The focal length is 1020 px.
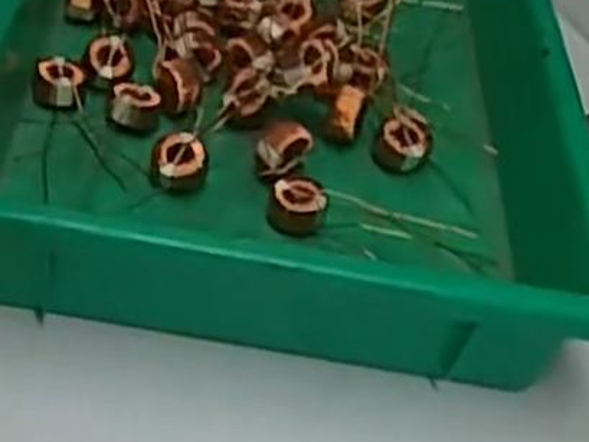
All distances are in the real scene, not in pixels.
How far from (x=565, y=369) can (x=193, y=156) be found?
17.2 centimetres

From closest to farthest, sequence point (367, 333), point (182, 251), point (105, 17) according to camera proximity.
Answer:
1. point (182, 251)
2. point (367, 333)
3. point (105, 17)

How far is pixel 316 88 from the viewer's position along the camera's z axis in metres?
0.460

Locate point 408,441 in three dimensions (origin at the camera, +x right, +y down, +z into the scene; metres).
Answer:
(0.039, 0.078, 0.370)

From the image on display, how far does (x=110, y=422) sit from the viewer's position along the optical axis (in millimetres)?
343

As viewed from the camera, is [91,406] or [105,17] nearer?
[91,406]

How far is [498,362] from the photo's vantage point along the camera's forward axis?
377 mm

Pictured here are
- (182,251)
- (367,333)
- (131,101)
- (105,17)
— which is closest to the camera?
(182,251)

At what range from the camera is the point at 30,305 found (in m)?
0.370

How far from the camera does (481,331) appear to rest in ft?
1.177

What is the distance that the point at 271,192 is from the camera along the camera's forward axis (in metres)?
0.434

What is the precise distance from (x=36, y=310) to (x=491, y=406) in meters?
0.173

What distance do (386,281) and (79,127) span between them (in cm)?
17.2

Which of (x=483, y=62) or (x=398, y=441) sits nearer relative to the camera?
(x=398, y=441)

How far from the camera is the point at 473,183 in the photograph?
1.552ft

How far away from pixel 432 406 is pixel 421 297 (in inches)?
2.32

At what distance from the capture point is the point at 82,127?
0.442 meters

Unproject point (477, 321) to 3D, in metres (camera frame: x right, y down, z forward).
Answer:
(0.060, 0.034, 0.354)

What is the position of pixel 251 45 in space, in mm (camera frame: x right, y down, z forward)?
(-22, -84, 493)

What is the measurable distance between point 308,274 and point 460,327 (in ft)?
0.190

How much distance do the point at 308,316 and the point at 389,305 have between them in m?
0.029

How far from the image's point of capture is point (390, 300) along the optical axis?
348 millimetres

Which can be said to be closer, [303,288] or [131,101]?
[303,288]
